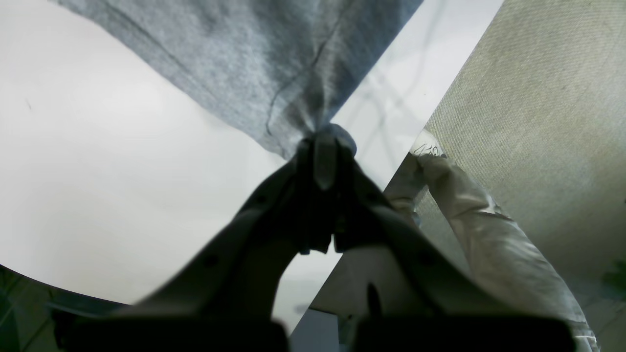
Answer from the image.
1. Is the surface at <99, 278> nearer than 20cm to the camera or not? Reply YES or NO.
NO
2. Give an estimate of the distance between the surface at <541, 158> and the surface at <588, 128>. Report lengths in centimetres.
19.8
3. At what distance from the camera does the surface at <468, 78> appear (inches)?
40.5
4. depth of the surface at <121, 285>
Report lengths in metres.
0.481
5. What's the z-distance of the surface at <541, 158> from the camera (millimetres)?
1211
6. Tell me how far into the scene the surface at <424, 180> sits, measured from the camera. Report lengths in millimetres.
1198
